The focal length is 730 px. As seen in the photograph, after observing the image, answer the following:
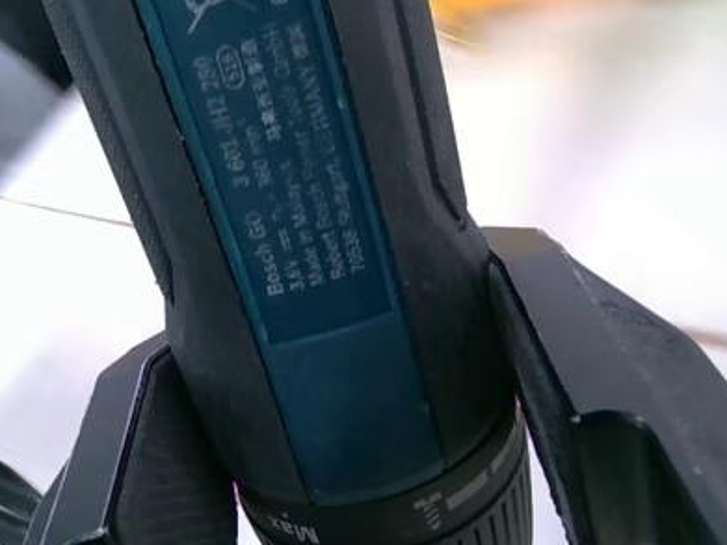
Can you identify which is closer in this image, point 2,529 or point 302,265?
point 302,265

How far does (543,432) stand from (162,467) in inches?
1.40

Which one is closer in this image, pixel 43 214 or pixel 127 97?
pixel 127 97

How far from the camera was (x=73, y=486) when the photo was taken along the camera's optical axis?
62 millimetres

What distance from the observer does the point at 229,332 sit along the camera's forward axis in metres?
0.07

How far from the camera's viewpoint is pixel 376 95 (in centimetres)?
6.2

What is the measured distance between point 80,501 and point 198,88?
0.119 ft

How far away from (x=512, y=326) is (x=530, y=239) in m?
0.01

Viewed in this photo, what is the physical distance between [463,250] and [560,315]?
11 millimetres

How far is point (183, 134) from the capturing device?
2.37 inches

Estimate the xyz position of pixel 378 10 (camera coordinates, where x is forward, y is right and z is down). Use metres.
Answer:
(0.060, 0.001, -0.022)

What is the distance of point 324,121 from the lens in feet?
0.20

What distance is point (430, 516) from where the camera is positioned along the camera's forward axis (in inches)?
3.12

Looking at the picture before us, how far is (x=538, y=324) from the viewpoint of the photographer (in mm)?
66

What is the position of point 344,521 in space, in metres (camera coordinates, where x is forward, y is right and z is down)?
(0.078, -0.002, 0.026)

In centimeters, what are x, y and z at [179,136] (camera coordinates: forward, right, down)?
(6.0, -1.6, -1.1)

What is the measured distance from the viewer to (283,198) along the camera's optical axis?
63mm

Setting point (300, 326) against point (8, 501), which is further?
point (8, 501)

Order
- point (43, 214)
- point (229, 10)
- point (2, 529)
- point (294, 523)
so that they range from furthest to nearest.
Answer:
point (43, 214) → point (2, 529) → point (294, 523) → point (229, 10)

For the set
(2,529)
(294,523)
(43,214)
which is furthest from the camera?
(43,214)

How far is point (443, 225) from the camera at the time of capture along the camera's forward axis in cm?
6.9
